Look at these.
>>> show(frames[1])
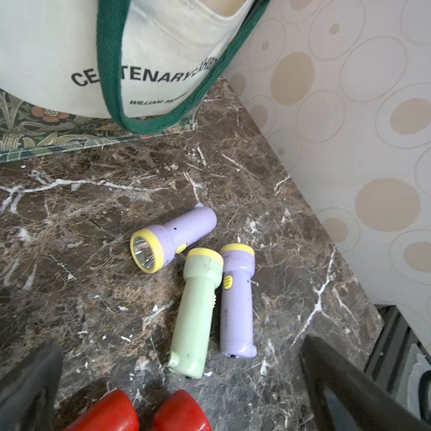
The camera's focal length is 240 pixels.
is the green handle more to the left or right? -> Left
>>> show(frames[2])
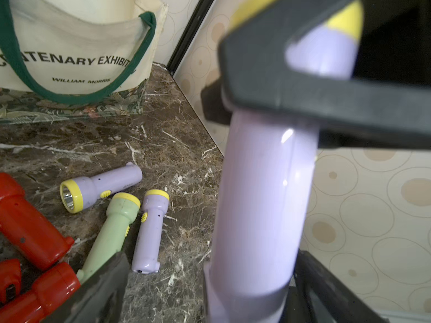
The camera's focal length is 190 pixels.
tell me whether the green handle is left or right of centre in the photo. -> Left
